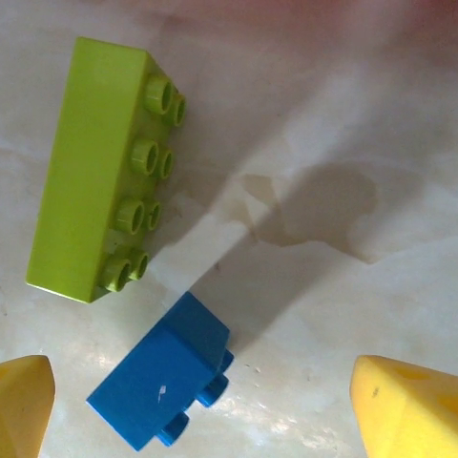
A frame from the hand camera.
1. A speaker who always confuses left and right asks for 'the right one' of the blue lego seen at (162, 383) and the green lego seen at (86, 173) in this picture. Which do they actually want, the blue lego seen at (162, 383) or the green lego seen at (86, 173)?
the green lego
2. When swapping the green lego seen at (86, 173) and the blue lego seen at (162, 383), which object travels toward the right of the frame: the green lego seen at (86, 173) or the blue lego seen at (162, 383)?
the green lego
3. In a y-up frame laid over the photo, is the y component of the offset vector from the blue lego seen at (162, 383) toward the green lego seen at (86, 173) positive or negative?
positive
